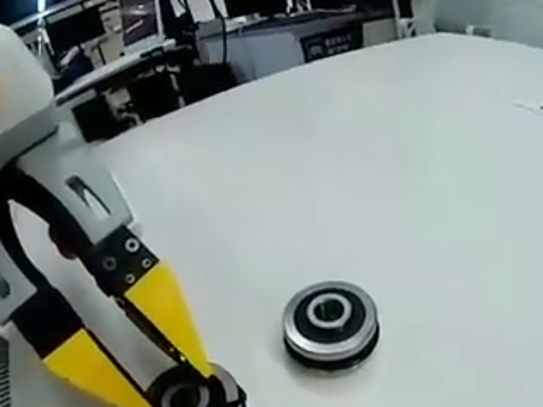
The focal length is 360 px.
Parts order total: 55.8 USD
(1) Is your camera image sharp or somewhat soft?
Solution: The image is somewhat soft and low in resolution, especially in the background.
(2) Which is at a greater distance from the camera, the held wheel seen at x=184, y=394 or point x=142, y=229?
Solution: That would be point x=142, y=229.
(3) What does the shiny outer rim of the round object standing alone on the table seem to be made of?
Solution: Metal
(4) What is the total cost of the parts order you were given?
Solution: 55.8 USD
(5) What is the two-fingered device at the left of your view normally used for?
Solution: Gripping and picking up objects
